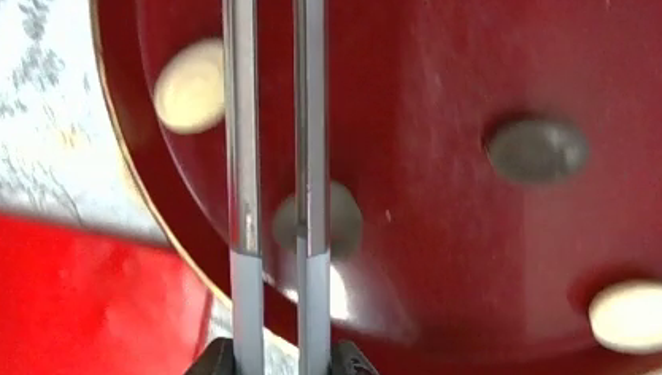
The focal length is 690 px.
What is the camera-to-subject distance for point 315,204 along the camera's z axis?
145mm

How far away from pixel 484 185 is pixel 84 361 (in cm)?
18.9

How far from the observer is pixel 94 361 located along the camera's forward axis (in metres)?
0.295

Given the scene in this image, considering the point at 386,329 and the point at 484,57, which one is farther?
the point at 386,329

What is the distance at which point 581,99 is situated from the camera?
0.275 m

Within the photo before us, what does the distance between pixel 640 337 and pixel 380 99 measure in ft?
0.464

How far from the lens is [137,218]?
28.3 centimetres

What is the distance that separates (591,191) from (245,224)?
0.605ft

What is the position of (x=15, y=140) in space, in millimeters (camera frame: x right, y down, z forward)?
(-129, -19, 275)

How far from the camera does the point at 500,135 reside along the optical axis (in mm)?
258

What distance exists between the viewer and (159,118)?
26.9 cm

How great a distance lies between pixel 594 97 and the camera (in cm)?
27.5

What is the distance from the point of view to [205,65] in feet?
0.843

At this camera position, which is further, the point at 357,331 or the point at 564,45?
the point at 357,331

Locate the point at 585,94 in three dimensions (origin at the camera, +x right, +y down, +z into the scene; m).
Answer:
(0.097, -0.035, 0.275)

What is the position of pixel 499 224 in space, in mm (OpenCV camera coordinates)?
(68, 16, 285)

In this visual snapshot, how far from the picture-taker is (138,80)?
0.262 meters

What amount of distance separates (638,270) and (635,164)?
4.5 centimetres

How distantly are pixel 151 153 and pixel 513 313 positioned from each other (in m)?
0.164

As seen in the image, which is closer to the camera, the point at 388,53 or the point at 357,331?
the point at 388,53

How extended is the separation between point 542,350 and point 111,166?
19.8 cm
